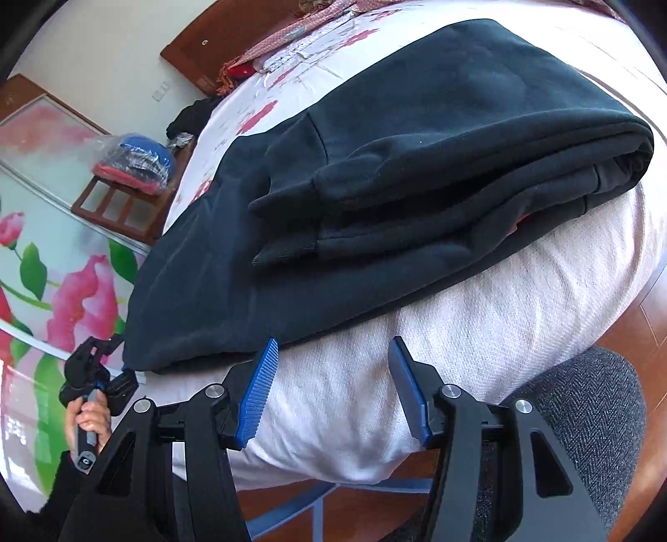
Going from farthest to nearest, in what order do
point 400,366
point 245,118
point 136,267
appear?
point 136,267, point 245,118, point 400,366

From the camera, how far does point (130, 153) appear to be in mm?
863

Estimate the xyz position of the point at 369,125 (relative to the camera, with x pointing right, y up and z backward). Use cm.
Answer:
(2.8, 12.5, -18.2)

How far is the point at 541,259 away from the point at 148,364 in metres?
0.378

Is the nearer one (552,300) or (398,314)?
(552,300)

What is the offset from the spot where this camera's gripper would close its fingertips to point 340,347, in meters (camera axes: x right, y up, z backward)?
(0.003, -0.008, -0.037)

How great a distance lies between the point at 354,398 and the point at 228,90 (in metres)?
1.515

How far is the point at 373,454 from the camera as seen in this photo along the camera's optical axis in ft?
0.423

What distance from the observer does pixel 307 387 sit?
169 millimetres

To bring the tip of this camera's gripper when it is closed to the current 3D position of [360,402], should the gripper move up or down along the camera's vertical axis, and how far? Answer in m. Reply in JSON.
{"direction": "down", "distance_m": 0.038}

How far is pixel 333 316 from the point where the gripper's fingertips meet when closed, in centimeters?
3.3

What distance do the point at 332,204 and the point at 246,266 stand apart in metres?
0.101

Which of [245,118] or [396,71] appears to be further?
[245,118]

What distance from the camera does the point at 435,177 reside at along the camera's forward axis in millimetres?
123

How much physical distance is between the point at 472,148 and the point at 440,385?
112 millimetres

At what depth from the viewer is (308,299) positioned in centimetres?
17.2

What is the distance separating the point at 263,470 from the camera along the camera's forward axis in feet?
0.554

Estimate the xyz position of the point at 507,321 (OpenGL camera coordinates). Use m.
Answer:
(0.095, -0.023, -0.118)

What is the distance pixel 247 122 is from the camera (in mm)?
497

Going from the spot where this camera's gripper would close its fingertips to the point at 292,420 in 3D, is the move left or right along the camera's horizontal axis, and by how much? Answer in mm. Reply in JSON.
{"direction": "left", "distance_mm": 31}

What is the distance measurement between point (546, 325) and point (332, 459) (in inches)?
6.01

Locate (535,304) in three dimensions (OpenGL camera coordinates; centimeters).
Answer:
(11.0, -1.3, -11.0)

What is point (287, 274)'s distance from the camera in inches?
7.46

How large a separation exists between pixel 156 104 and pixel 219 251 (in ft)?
6.738

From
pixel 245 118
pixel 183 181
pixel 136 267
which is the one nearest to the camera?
pixel 245 118

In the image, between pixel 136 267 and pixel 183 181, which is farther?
pixel 136 267

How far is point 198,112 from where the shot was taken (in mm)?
1147
